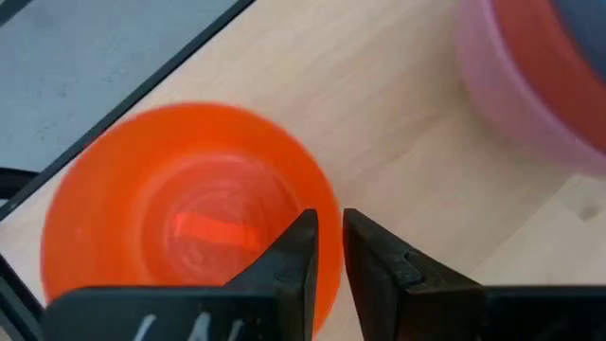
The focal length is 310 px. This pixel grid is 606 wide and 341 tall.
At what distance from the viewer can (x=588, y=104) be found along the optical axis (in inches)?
3.38

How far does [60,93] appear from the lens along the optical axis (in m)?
1.098

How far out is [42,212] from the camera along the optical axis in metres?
0.165

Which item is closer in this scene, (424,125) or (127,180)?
(127,180)

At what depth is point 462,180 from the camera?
16.6cm

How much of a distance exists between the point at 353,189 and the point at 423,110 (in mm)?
59

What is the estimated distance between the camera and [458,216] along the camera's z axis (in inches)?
6.46

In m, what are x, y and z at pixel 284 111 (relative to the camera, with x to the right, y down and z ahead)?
(-0.012, -0.034, 0.169)

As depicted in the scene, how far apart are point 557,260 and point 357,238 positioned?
20.0cm

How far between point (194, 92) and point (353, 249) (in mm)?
130

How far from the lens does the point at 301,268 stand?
0.065 meters

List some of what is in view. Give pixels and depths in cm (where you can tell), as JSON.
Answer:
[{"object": "pale wooden shelf", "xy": [416, 162], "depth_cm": 16.6}, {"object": "small round orange plastic bowl", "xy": [189, 213]}]

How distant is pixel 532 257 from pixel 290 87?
7.71 inches

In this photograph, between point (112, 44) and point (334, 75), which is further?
point (112, 44)

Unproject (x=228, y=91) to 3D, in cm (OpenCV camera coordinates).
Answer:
(-4.3, -4.6, 17.0)

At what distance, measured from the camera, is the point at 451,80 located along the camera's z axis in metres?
0.170

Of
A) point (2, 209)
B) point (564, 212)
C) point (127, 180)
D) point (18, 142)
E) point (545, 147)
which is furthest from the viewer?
point (18, 142)

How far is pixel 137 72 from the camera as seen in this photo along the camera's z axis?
1.098m
